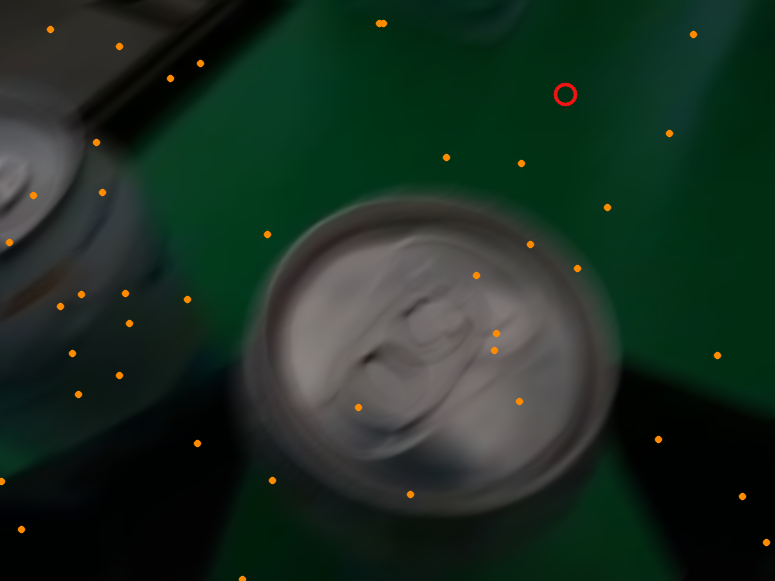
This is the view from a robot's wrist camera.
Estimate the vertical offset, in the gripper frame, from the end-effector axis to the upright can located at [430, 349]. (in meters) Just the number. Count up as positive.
0.018
